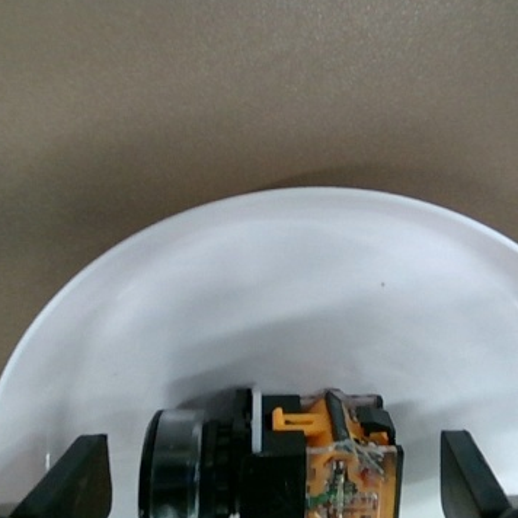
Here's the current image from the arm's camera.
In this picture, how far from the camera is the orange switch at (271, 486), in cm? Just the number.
14.2
